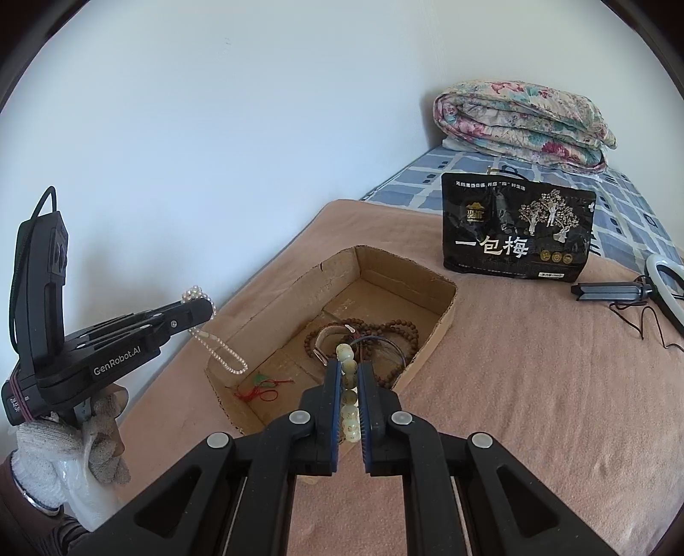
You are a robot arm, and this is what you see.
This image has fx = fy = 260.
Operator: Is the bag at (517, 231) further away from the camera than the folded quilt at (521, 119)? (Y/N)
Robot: N
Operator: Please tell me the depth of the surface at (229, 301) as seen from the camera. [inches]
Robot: 17.0 in
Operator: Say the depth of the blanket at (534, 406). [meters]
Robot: 0.207 m
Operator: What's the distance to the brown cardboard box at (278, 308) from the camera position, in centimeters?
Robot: 32.1 cm
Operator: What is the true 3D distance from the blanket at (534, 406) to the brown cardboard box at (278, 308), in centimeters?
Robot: 32.1 cm
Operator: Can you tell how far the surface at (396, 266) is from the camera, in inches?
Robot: 13.2 in
